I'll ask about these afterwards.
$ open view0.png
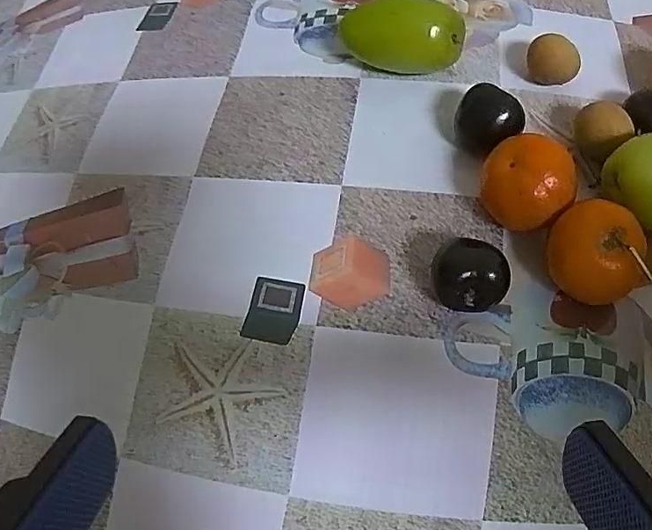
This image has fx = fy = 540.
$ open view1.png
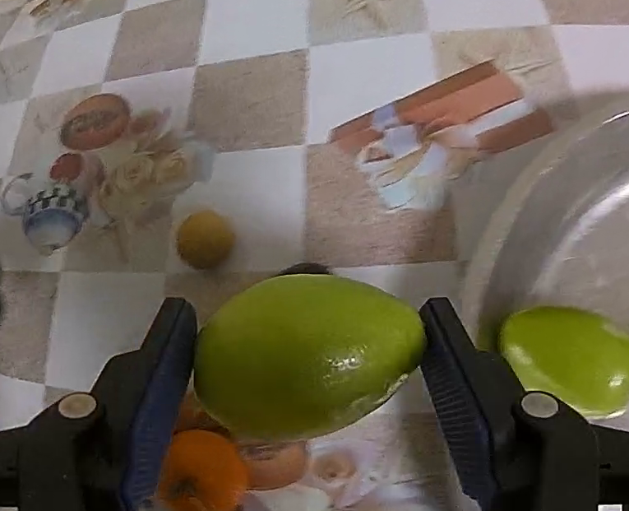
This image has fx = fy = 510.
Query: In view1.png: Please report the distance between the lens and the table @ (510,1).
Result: 237 mm
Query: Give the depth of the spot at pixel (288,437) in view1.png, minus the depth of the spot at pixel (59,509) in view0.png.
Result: 34 mm
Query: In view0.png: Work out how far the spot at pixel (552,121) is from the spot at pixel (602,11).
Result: 95 mm
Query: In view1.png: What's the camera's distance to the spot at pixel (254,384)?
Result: 108 mm
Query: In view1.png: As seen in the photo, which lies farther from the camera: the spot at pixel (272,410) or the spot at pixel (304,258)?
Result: the spot at pixel (304,258)
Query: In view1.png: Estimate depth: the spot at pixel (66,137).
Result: 278 mm
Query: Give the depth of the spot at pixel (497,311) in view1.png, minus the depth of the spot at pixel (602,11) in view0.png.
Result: -74 mm
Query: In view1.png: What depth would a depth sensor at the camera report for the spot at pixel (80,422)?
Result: 76 mm
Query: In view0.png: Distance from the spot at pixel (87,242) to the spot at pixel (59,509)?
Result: 171 mm
